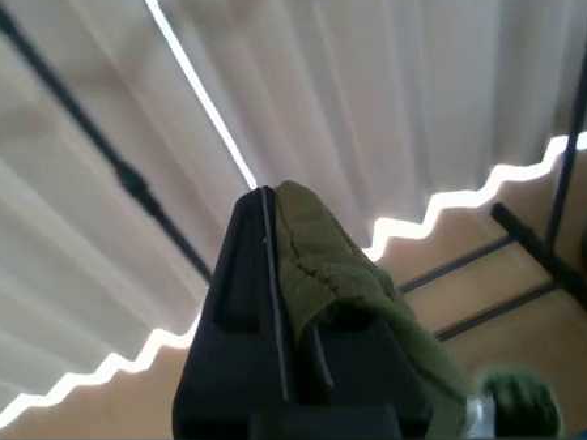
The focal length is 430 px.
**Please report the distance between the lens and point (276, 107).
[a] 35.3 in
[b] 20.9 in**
a

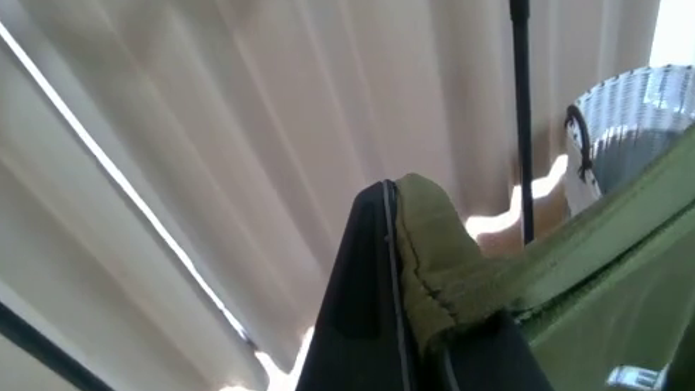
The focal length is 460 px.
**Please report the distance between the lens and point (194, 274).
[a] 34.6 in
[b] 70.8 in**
a

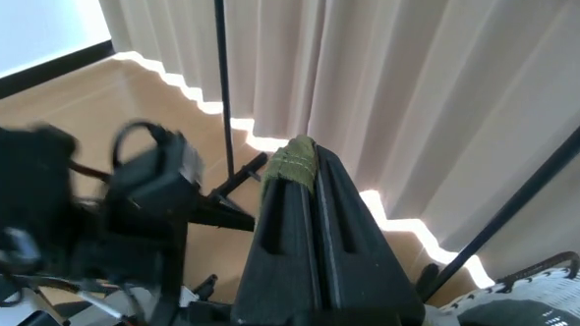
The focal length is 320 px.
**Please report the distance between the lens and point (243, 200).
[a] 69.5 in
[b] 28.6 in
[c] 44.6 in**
c

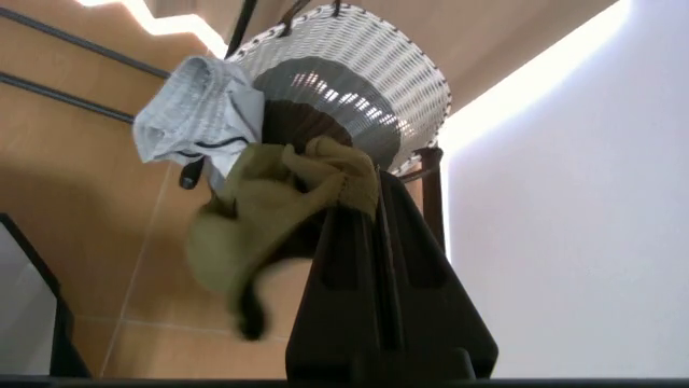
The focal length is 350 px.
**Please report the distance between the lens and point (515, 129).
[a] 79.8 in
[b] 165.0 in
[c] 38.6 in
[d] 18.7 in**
c

